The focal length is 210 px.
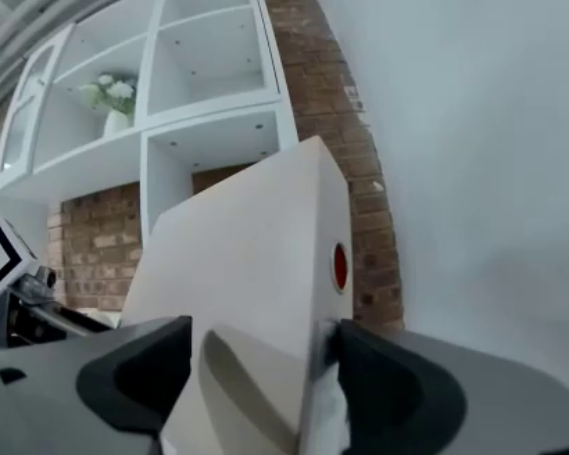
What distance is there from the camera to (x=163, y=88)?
15.71 inches

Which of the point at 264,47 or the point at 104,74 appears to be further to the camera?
the point at 104,74

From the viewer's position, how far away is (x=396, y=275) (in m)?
0.624

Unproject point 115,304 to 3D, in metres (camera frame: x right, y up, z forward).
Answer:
(-0.608, -0.290, 0.603)

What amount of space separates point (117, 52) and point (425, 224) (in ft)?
3.145

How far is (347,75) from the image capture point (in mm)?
676

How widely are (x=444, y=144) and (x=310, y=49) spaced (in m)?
0.658

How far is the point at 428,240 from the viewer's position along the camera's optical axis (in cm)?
48.9

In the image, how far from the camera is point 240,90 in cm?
59.4

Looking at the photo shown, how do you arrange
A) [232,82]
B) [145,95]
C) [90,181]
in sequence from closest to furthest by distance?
[145,95] → [90,181] → [232,82]

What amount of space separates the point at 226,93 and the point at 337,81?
410 mm

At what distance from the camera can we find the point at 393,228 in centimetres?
63.7

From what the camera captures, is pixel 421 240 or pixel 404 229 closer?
pixel 421 240

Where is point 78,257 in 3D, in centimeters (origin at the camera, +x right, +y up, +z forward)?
(-82.2, -12.9, 61.2)

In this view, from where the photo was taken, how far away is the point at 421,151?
0.458 meters

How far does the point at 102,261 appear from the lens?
61.3 cm

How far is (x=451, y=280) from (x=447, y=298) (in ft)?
0.161

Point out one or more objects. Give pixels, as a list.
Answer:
- box (246, 267)
